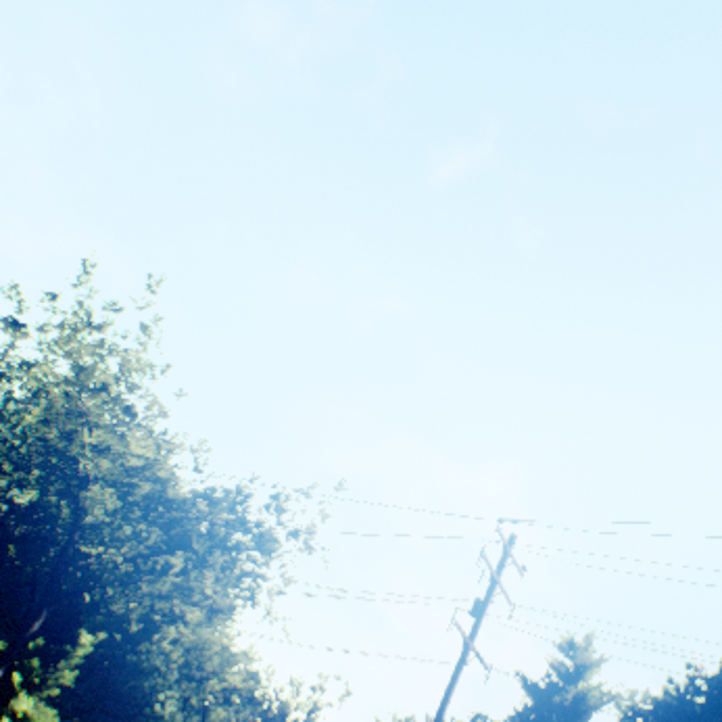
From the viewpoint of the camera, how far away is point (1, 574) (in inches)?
2573

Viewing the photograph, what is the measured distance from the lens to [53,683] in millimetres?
61267

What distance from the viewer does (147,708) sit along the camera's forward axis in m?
71.9

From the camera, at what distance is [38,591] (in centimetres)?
6751

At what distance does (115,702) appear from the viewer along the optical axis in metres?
71.9

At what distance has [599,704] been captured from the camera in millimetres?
39564

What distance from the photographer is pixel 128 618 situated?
38.4 m
